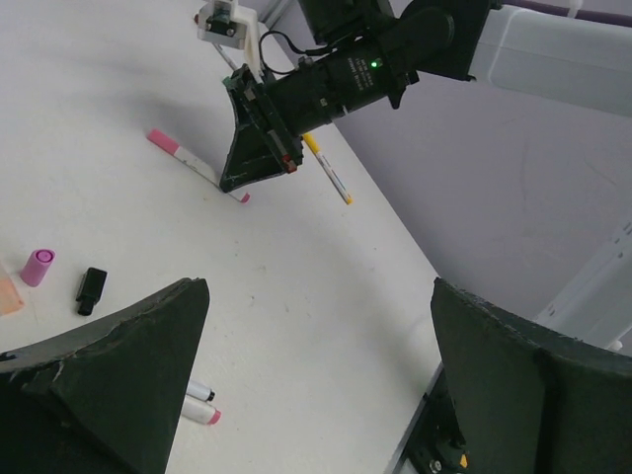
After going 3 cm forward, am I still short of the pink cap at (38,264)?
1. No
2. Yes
2.

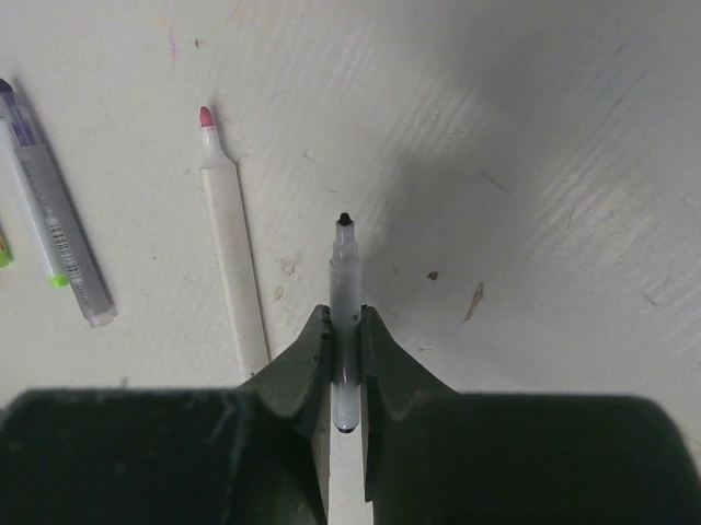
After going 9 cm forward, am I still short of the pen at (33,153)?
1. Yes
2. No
2.

